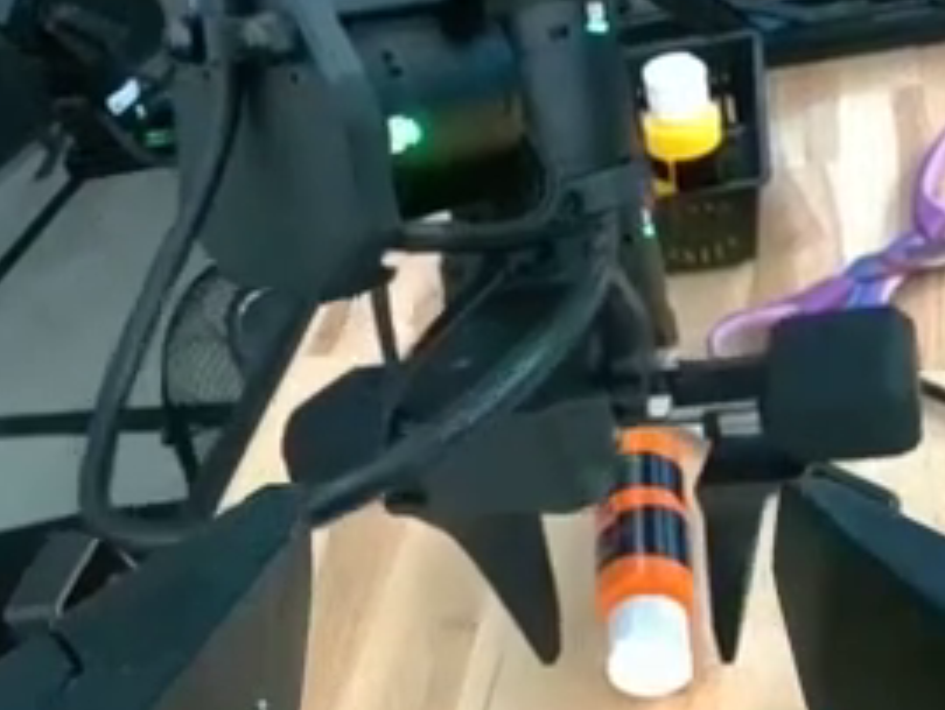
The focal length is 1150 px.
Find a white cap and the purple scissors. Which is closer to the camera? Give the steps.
White cap: pixel (652, 634), depth: about 36.2 cm
Purple scissors: pixel (925, 250), depth: about 50.1 cm
Compare the depths: 36.2 < 50.1
Answer: white cap
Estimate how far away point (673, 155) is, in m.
0.508
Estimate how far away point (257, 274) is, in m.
0.261
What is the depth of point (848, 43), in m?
0.660
